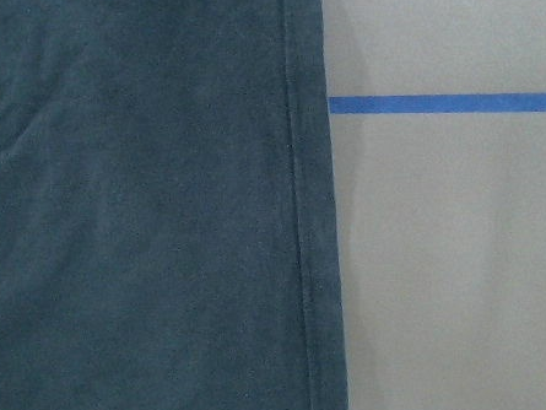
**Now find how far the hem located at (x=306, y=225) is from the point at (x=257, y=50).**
103 mm

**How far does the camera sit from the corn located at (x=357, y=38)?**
no corn in this image

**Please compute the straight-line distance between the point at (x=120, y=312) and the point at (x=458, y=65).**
241 mm

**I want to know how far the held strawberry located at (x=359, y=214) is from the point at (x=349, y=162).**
not found

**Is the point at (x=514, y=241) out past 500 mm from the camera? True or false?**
false

